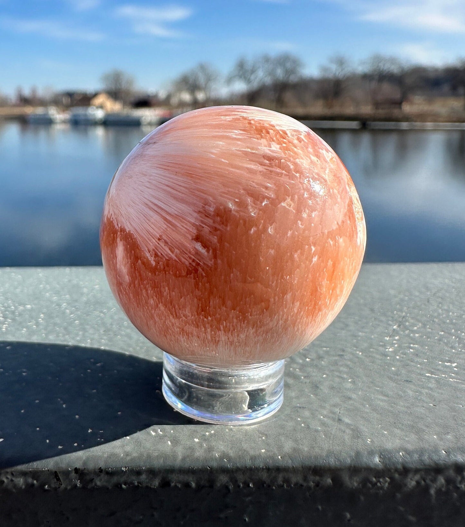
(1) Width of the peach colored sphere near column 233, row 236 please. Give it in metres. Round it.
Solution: The width across the peach colored sphere near column 233, row 236 works out to 0.05 metres.
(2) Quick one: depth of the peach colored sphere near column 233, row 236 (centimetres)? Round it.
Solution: The camera is separated from the peach colored sphere near column 233, row 236 by 15 centimetres.
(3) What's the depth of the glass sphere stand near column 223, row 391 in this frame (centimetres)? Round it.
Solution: From the viewpoint of this photo, the glass sphere stand near column 223, row 391 is 17 centimetres away.
